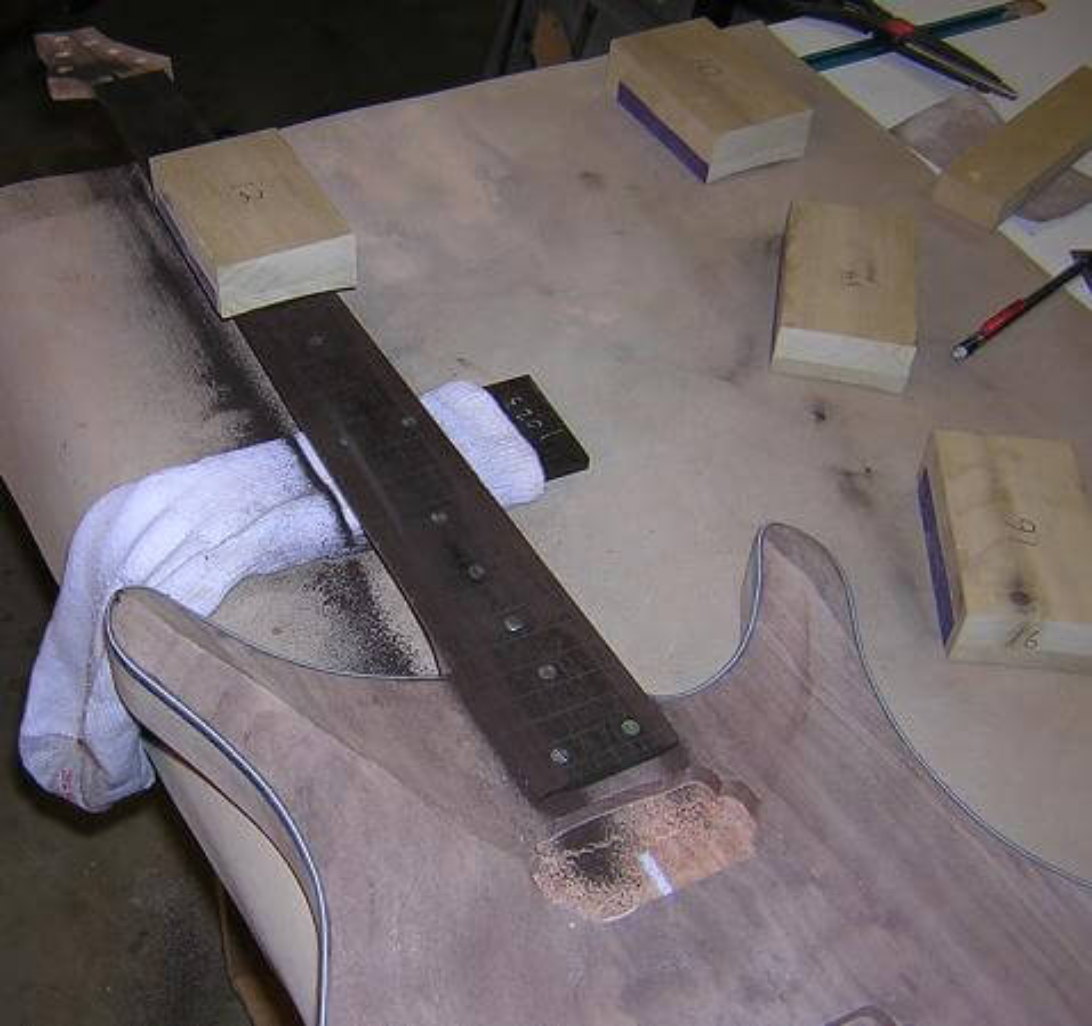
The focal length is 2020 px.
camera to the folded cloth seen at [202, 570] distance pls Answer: 843 mm
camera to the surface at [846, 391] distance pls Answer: 993 mm
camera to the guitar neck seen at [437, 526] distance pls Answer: 862 mm
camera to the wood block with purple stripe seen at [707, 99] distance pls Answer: 1094 mm
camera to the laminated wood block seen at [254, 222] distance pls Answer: 955 mm
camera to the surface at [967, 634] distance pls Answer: 870 mm
